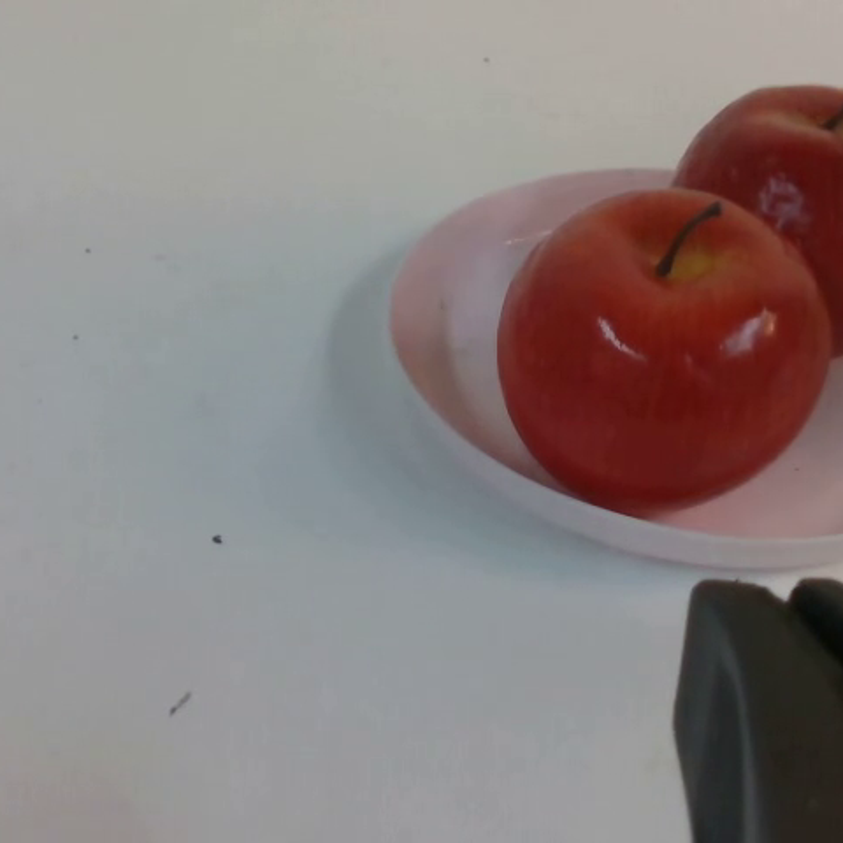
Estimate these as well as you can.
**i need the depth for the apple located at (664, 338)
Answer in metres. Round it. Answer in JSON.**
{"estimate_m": 0.23}

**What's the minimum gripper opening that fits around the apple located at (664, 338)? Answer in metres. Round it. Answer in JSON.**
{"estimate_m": 0.08}

